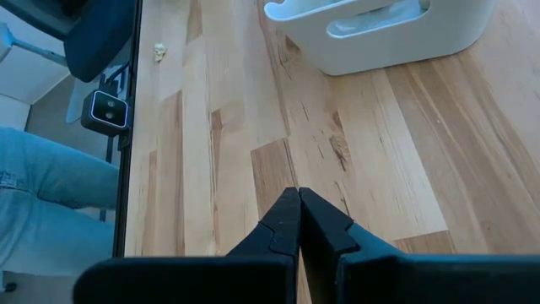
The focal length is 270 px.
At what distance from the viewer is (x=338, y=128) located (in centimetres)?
22.1

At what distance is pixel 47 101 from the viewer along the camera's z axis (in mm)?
2879

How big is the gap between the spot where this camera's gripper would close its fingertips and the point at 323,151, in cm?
11.8

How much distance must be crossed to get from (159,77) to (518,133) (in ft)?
1.271

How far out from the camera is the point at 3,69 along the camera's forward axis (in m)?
2.579

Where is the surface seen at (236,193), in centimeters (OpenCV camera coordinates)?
(-3.6, 3.8, 25.3)

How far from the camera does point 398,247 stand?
176 mm

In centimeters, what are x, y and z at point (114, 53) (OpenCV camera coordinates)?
(-77.4, -47.6, 130.9)

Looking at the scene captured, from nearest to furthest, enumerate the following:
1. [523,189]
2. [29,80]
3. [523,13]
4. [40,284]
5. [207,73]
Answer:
[523,189] → [523,13] → [207,73] → [40,284] → [29,80]

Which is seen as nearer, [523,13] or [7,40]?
[523,13]

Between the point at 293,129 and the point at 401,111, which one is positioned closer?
the point at 401,111

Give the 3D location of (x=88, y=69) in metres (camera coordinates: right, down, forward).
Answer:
(-0.908, -0.402, 1.319)

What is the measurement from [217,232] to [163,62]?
265 mm

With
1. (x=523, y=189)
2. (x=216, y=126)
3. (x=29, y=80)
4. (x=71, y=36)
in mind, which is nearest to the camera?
(x=523, y=189)

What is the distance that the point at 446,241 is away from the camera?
164 millimetres

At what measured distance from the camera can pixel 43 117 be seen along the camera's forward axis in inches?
110.91

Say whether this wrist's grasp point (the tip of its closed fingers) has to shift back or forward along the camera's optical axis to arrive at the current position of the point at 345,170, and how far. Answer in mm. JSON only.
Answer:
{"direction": "forward", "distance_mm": 99}

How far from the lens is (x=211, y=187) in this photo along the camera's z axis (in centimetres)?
27.2

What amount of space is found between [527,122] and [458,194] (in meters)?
0.057

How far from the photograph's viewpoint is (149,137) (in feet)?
1.143

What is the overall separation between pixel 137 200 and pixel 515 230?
1.124 ft

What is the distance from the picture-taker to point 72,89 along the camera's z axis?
8.732 feet

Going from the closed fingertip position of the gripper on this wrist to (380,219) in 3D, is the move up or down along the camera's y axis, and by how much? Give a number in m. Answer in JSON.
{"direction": "down", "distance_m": 0.026}

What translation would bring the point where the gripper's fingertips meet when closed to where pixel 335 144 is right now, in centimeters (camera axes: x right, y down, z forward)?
(3.7, -2.5, 10.9)

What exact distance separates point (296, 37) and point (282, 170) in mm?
106

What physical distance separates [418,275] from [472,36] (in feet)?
0.669
